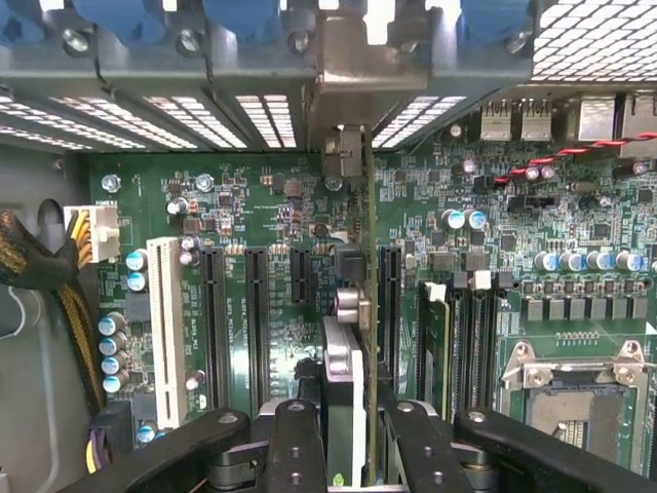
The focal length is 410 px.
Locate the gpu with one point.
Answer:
(354,340)

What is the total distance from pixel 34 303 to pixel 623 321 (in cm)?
25.8

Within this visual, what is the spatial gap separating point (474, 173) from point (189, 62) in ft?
0.483

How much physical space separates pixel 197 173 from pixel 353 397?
121 mm

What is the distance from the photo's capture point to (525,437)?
0.091 m

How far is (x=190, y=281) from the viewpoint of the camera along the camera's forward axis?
18.7 cm

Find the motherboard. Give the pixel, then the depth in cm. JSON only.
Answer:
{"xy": [258, 216], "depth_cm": 18.5}

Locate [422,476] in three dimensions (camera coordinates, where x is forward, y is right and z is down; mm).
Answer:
(77, 18, 43)

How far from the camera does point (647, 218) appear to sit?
0.636ft

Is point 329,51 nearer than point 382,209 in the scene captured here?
Yes

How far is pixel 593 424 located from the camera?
20.2cm

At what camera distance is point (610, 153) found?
6.48 inches

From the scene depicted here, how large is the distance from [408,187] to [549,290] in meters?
0.085

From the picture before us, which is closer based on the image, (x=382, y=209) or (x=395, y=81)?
(x=395, y=81)

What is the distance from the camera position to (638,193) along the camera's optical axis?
0.192 m

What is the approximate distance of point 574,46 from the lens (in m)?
0.115

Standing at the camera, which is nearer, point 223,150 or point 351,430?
point 351,430

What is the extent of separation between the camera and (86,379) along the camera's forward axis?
0.183 meters

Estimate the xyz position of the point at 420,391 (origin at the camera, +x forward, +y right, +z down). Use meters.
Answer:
(0.194, 0.045, 0.068)
